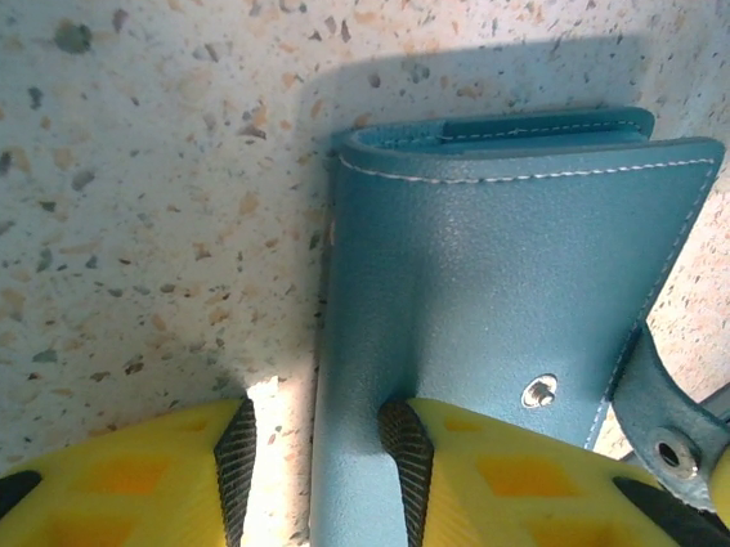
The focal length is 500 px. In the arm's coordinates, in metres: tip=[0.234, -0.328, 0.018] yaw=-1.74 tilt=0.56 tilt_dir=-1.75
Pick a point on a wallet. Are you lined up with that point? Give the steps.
Wallet: at (505, 247)
Where the gripper would land: (324, 421)
Offset right in the image ≈ 0.029 m
Offset up in the image ≈ 0.033 m
Image right, in the arm's axes = (cos(yaw), sin(yaw)) = (cos(-1.74), sin(-1.74)) = (-0.168, -0.986)
Image up, in the arm's axes = (-sin(yaw), cos(yaw)) = (0.986, -0.168)
Move = offset right * image right + offset up * image up = 0.029 * (-0.168, -0.986) + 0.033 * (0.986, -0.168) = (0.028, -0.034) m
New position = tip + move = (0.234, -0.328) + (0.028, -0.034) = (0.262, -0.362) m
Distance to move = sqrt(0.028^2 + (-0.034)^2) = 0.044 m
Lined up (within 0.02 m)? 0.044 >= 0.02, so no
